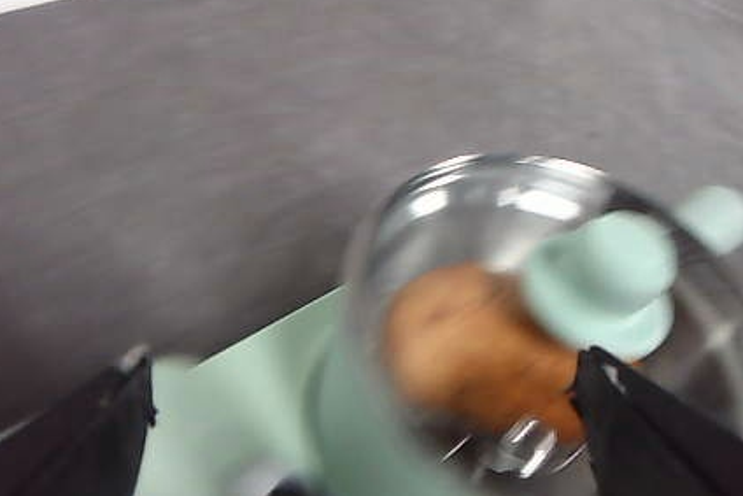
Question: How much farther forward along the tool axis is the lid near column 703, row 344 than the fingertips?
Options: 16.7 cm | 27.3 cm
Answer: 16.7 cm

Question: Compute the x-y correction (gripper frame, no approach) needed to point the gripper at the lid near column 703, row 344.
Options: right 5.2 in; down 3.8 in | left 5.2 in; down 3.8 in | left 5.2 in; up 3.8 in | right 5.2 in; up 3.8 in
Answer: right 5.2 in; down 3.8 in

